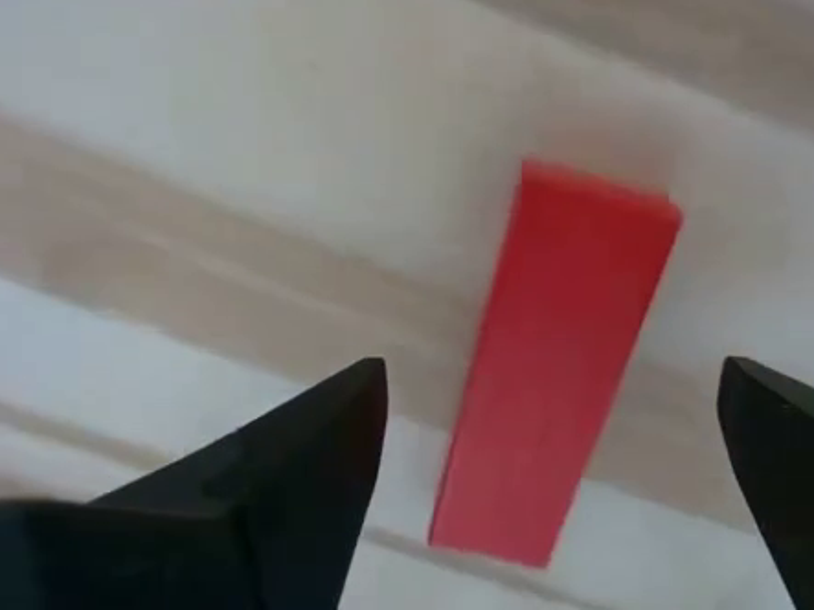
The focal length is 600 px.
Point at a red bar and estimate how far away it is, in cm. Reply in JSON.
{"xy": [552, 381], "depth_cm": 12.3}
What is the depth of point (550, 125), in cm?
11.6
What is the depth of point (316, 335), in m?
0.141
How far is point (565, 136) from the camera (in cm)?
11.7
